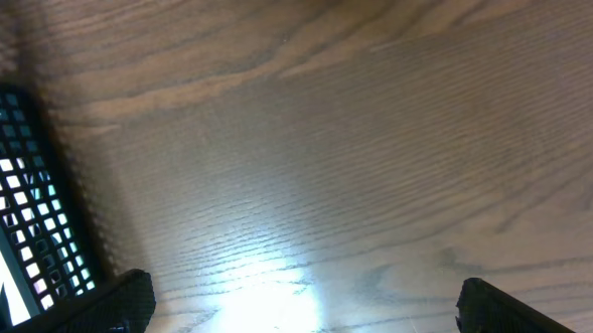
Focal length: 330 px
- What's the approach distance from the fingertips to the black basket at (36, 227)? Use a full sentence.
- The forward offset of the black basket at (36, 227) from the gripper's fingertips along the approach axis is 123 millimeters.
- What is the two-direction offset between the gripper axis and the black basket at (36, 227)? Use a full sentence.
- To line the gripper up with the black basket at (36, 227) in its own frame, it should move 191 millimeters to the left and 56 millimeters down.
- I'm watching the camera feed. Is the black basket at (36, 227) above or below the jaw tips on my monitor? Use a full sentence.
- In the image, the black basket at (36, 227) is above the jaw tips.
